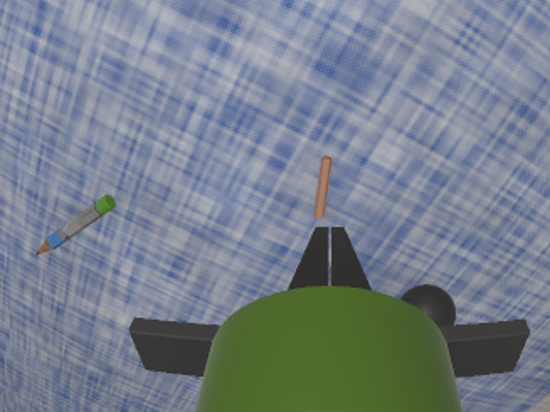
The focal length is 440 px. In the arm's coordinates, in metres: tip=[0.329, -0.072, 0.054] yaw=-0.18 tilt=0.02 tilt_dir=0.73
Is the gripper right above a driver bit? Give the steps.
Driver bit: at (322, 187)
Going straight down, the gripper lands at: (328, 136)
Offset right in the picture ≈ -0.004 m
Offset up in the picture ≈ -0.030 m
Picture right, in the arm's axes = (cos(yaw), sin(yaw)) = (cos(-0.18), sin(-0.18)) = (0.984, -0.179)
Picture up, in the arm's axes = (-sin(yaw), cos(yaw)) = (0.179, 0.984)
Move = offset right * picture right + offset up * picture up = -0.004 * (0.984, -0.179) + (-0.030) * (0.179, 0.984) = (-0.009, -0.029) m
Goal = tip + move = (0.329, -0.072) + (-0.009, -0.029) = (0.320, -0.101) m
Distance to move = sqrt((-0.009)^2 + (-0.029)^2) = 0.030 m
Lined up (within 0.02 m)? 0.030 >= 0.02, so no
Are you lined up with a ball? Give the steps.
Ball: at (433, 303)
Going straight down, the gripper lands at: (328, 136)
Offset right in the picture ≈ 0.069 m
Offset up in the picture ≈ -0.103 m
Picture right, in the arm's axes = (cos(yaw), sin(yaw)) = (cos(-0.18), sin(-0.18)) = (0.984, -0.179)
Picture up, in the arm's axes = (-sin(yaw), cos(yaw)) = (0.179, 0.984)
Move = offset right * picture right + offset up * picture up = 0.069 * (0.984, -0.179) + (-0.103) * (0.179, 0.984) = (0.049, -0.114) m
Goal = tip + move = (0.329, -0.072) + (0.049, -0.114) = (0.378, -0.186) m
Distance to move = sqrt(0.049^2 + (-0.114)^2) = 0.124 m
Lined up (within 0.02 m)? 0.124 >= 0.02, so no
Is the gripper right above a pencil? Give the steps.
Pencil: at (78, 224)
Going straight down, the gripper lands at: (328, 136)
Offset right in the picture ≈ -0.173 m
Offset up in the picture ≈ -0.060 m
Picture right, in the arm's axes = (cos(yaw), sin(yaw)) = (cos(-0.18), sin(-0.18)) = (0.984, -0.179)
Picture up, in the arm's axes = (-sin(yaw), cos(yaw)) = (0.179, 0.984)
Move = offset right * picture right + offset up * picture up = -0.173 * (0.984, -0.179) + (-0.060) * (0.179, 0.984) = (-0.181, -0.028) m
Goal = tip + move = (0.329, -0.072) + (-0.181, -0.028) = (0.148, -0.100) m
Distance to move = sqrt((-0.181)^2 + (-0.028)^2) = 0.183 m
Lined up (within 0.02 m)? 0.183 >= 0.02, so no
